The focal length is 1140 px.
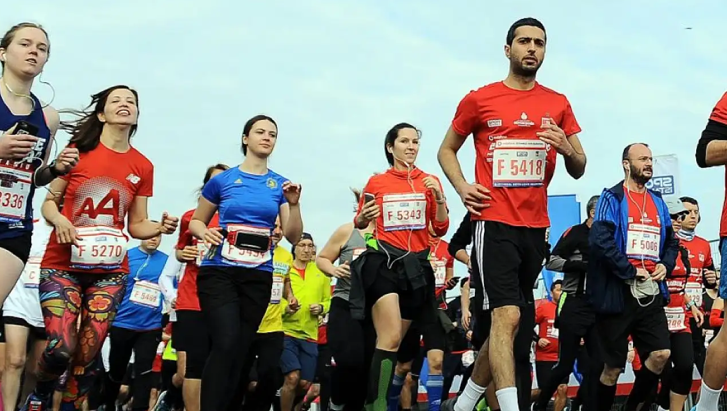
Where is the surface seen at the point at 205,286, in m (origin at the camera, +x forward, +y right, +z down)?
(7.48, -1.04, 0.53)

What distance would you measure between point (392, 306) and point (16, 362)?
3.52 meters

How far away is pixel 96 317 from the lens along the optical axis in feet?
22.3

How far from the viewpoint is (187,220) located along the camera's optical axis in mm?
9995

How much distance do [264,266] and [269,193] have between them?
1.87 ft

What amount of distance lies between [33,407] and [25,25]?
248cm

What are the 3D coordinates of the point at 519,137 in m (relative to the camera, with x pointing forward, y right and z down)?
(6.69, 0.91, -0.40)

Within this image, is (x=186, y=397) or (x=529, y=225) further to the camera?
(x=186, y=397)

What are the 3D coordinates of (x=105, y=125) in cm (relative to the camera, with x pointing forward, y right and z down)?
(744, -168, -52)

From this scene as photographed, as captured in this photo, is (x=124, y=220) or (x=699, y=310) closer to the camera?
(x=124, y=220)

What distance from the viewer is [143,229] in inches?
289

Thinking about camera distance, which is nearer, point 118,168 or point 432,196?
point 118,168

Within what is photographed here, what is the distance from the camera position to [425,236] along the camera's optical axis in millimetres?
8950

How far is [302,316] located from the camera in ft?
43.2

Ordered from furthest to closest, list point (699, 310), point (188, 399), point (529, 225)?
point (699, 310), point (188, 399), point (529, 225)

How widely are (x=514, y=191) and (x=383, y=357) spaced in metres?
2.18

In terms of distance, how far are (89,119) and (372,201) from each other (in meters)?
2.11

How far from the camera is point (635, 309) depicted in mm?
8778

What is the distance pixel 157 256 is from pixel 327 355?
4078 millimetres

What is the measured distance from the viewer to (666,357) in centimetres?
904

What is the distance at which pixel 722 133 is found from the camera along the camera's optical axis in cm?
649

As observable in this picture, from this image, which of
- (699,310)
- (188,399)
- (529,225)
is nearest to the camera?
(529,225)

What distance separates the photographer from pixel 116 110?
24.2ft
